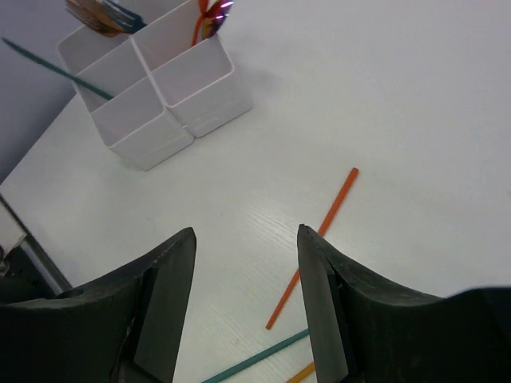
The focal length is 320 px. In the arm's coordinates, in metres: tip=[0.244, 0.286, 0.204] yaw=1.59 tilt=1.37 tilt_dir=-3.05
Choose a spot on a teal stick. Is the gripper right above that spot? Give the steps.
Teal stick: at (254, 359)
Spot straight below the gripper: (317, 296)
Gap right in the image ≈ -0.065 m
Gap up in the image ≈ -0.054 m
Image right, in the arm's axes = (cos(yaw), sin(yaw)) = (cos(1.59), sin(1.59)) = (-0.019, 1.000)
Image up, in the arm's axes = (-sin(yaw), cos(yaw)) = (-1.000, -0.019)
Move = gap right · image right + gap up · image up = -0.065 · (-0.019, 1.000) + (-0.054) · (-1.000, -0.019) = (0.055, -0.064) m
Goal = tip + move = (0.244, 0.286) + (0.055, -0.064) = (0.299, 0.222) m
Distance to move = √(0.055² + (-0.064)²) = 0.084 m
Lined up (within 0.02 m)? 0.084 ≥ 0.02, so no
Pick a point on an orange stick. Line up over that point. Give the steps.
Orange stick: at (354, 173)
Spot straight below the gripper: (317, 296)
Gap right in the image ≈ 0.051 m
Gap up in the image ≈ 0.121 m
Image right, in the arm's axes = (cos(yaw), sin(yaw)) = (cos(1.59), sin(1.59)) = (-0.019, 1.000)
Image up, in the arm's axes = (-sin(yaw), cos(yaw)) = (-1.000, -0.019)
Move = gap right · image right + gap up · image up = 0.051 · (-0.019, 1.000) + 0.121 · (-1.000, -0.019) = (-0.122, 0.049) m
Goal = tip + move = (0.244, 0.286) + (-0.122, 0.049) = (0.122, 0.335) m
Distance to move = √((-0.122)² + 0.049²) = 0.131 m
Lined up to begin with (within 0.02 m)? 0.131 ≥ 0.02, so no
